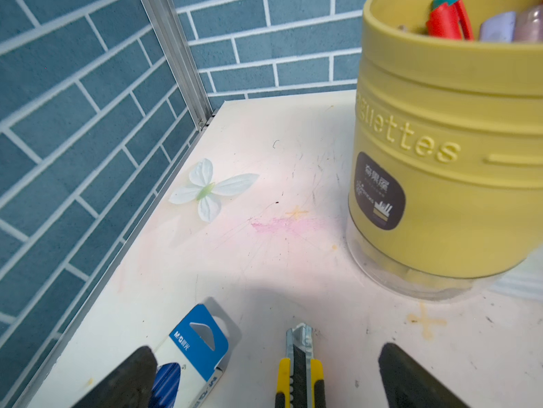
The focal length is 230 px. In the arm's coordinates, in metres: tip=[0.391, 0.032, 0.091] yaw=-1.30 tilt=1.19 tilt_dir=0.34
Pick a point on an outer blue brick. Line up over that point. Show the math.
Outer blue brick: at (238, 16)
Where the gripper would land: (286, 377)
Gap right in the image: about -0.035 m
Gap up in the image: about 0.422 m
Image right, in the arm's axes = (cos(yaw), sin(yaw)) = (cos(-1.30), sin(-1.30)) = (0.267, -0.964)
Image up, in the arm's axes = (-sin(yaw), cos(yaw)) = (0.964, 0.267)
Move = gap right * image right + gap up * image up = -0.035 * (0.267, -0.964) + 0.422 * (0.964, 0.267) = (0.397, 0.146) m
Goal = tip + move = (0.391, 0.032) + (0.397, 0.146) = (0.788, 0.178) m
Length of the move = sqrt(0.397^2 + 0.146^2) = 0.423 m
Lined up before the move (within 0.02 m)? 0.423 >= 0.02, so no
